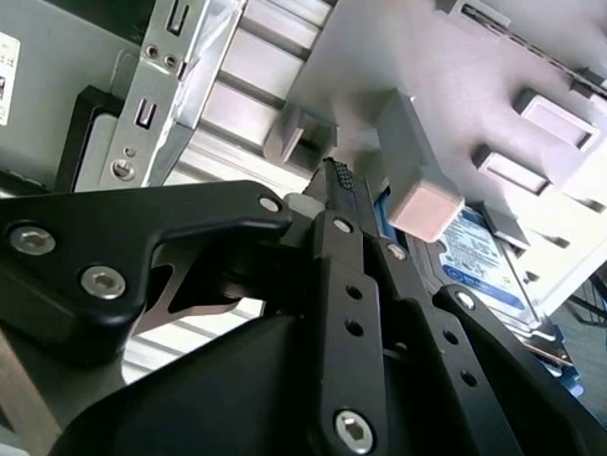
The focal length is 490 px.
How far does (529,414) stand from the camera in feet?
0.308

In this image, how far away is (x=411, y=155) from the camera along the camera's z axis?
0.837 feet

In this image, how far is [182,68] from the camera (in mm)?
171

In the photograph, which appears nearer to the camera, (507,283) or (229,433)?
(229,433)

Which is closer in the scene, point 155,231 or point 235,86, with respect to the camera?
point 155,231

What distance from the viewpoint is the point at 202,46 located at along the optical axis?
18.8cm

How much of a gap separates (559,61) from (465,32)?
0.221 feet

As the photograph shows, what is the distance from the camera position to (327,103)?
34.6 centimetres

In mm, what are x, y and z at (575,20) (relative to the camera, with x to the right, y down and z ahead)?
(174, -133, 309)

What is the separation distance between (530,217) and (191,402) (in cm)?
38.3

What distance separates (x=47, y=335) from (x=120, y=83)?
0.141 metres

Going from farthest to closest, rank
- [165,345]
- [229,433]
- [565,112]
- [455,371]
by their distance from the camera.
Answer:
1. [165,345]
2. [565,112]
3. [455,371]
4. [229,433]

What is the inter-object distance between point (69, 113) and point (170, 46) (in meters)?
0.057

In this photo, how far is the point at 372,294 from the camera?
3.77 inches

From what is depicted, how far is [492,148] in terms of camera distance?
358mm

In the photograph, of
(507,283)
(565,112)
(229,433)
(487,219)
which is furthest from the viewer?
(487,219)

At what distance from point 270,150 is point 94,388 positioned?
1.009ft

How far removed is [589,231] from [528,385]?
362 mm

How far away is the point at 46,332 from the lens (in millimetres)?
69

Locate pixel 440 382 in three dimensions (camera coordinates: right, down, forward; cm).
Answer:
(2.3, 2.6, 8.2)

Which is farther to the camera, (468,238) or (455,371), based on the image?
(468,238)

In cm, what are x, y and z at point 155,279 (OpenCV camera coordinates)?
(-2.9, 1.0, 9.6)

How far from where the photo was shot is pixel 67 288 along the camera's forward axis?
2.74 inches
